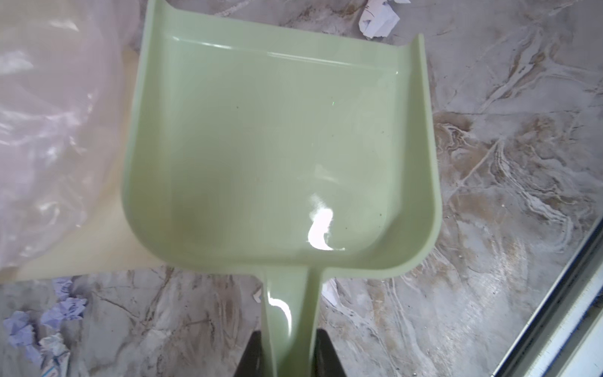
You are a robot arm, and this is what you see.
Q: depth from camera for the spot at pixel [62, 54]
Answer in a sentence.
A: It's about 0.103 m away.
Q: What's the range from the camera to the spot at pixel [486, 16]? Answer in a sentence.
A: It's 0.311 m away.
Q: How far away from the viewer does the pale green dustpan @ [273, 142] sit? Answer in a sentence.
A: I'd estimate 0.120 m.
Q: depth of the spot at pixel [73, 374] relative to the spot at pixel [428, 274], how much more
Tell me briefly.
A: Approximately 0.055 m.
